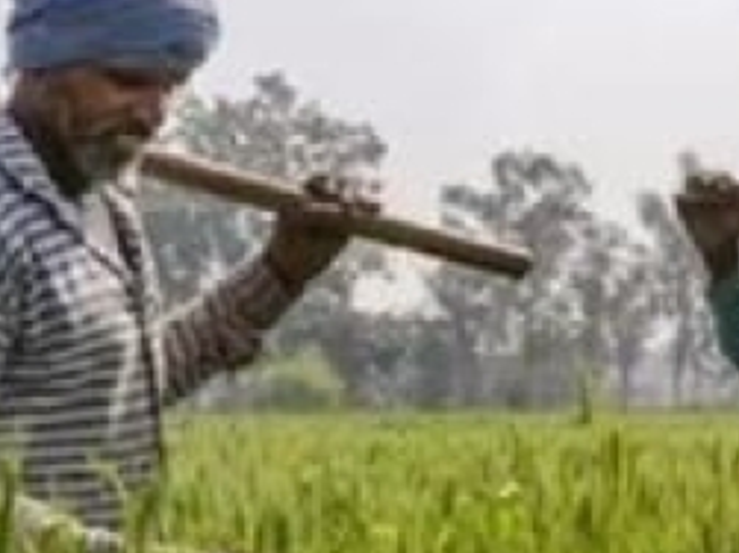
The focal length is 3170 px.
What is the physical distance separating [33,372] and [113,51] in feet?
1.06

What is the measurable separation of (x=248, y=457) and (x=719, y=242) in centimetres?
121

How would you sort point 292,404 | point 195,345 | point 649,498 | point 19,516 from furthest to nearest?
1. point 292,404
2. point 649,498
3. point 195,345
4. point 19,516

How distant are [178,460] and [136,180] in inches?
21.1

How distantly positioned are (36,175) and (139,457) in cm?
33

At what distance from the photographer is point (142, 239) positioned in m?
3.32

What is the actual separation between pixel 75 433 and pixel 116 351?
98mm

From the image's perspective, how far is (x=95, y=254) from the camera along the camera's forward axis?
3.18 metres

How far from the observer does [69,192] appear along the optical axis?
10.4 feet

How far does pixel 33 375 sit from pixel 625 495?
894 mm

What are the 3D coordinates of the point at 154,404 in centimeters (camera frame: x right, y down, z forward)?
(-22, 13, 329)

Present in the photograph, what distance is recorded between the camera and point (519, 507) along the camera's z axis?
4746 millimetres

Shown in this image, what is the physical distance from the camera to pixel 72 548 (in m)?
2.55

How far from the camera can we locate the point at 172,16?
3137 millimetres

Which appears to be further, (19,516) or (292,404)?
(292,404)

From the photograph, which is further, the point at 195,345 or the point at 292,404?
the point at 292,404

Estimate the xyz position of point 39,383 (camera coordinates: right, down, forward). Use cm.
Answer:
(-32, 11, 313)

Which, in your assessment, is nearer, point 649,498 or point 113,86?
point 113,86

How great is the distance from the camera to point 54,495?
3.14m

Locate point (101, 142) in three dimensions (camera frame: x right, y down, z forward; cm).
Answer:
(-27, -13, 315)

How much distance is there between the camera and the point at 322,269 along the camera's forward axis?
3.60 meters

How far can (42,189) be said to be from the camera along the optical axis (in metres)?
3.10

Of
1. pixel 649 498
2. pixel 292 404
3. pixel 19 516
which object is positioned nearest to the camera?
pixel 19 516
